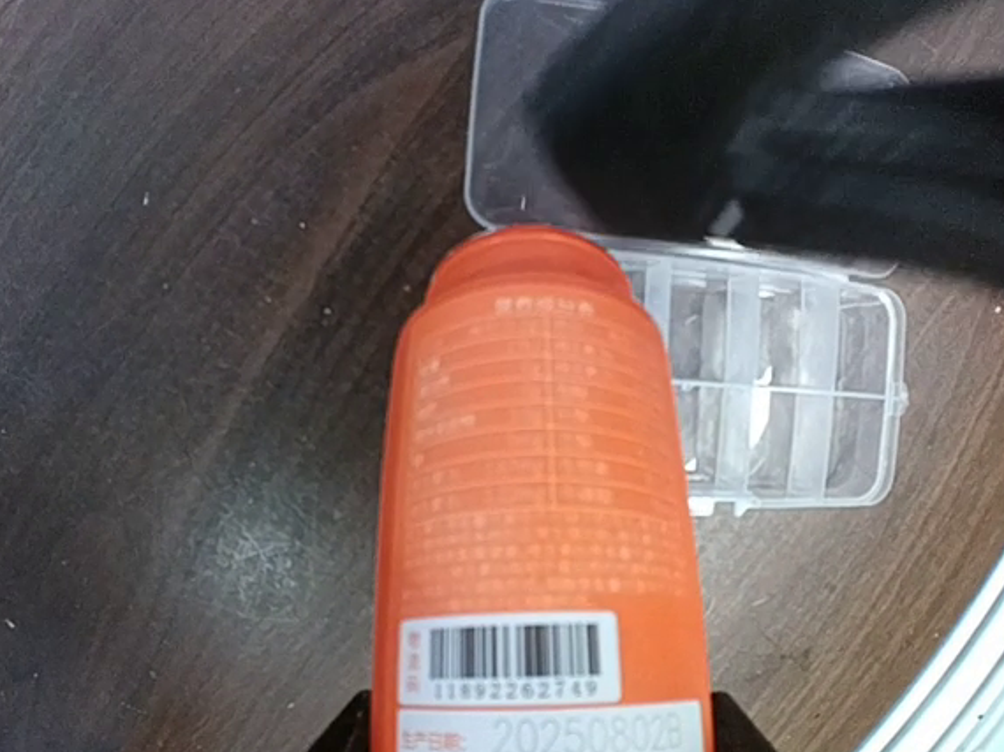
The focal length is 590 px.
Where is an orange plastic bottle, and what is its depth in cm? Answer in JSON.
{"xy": [541, 640], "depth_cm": 6.5}
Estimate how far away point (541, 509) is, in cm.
7.2
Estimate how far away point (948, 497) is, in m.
0.18
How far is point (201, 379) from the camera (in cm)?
15.1
